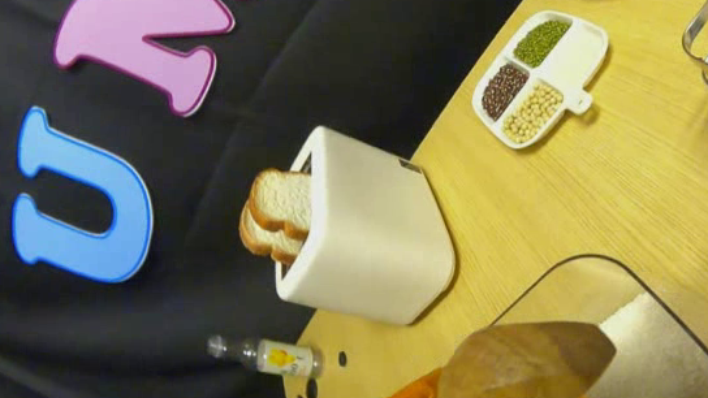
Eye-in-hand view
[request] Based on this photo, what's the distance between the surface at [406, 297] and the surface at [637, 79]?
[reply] about 0.325 m
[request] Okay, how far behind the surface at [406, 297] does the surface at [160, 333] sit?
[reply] about 0.344 m
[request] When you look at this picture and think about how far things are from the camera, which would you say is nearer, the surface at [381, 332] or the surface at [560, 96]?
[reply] the surface at [560, 96]
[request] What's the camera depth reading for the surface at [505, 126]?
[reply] about 0.415 m
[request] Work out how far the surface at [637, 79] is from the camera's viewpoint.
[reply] about 0.284 m
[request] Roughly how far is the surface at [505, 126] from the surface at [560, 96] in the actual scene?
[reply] about 0.076 m
